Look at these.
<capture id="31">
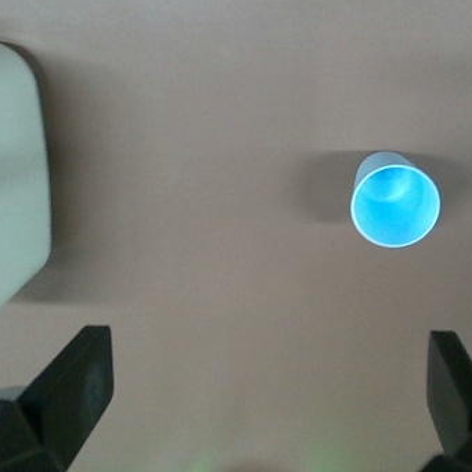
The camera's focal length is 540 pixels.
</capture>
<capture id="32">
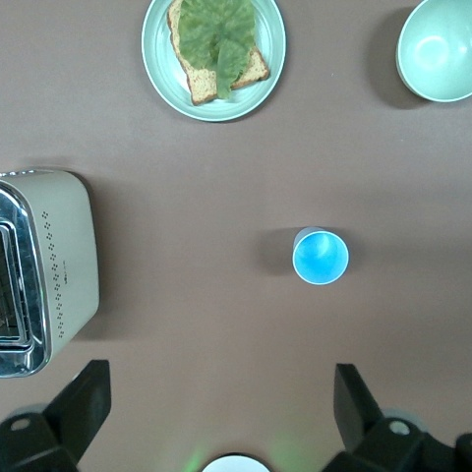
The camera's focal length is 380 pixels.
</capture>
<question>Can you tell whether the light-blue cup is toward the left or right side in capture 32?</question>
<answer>right</answer>
